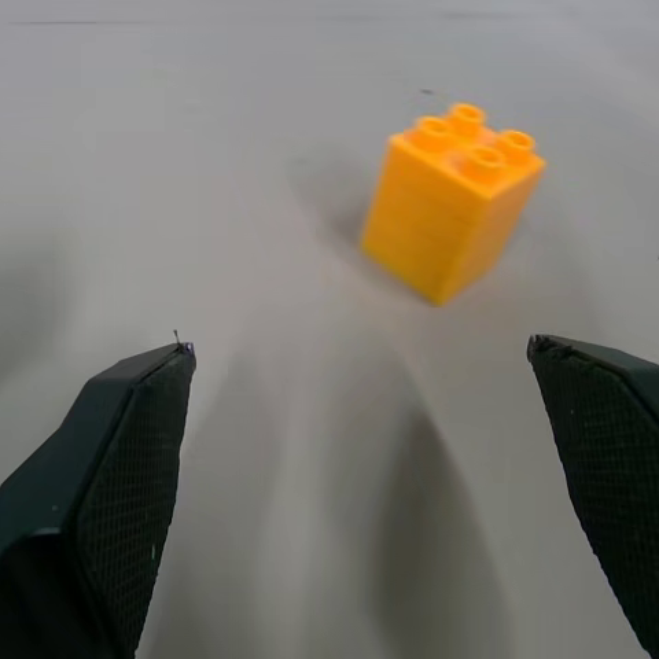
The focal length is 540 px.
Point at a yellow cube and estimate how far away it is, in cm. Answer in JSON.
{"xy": [457, 181], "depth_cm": 13.7}
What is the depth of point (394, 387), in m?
0.138
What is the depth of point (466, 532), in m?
0.113
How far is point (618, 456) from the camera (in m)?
0.072
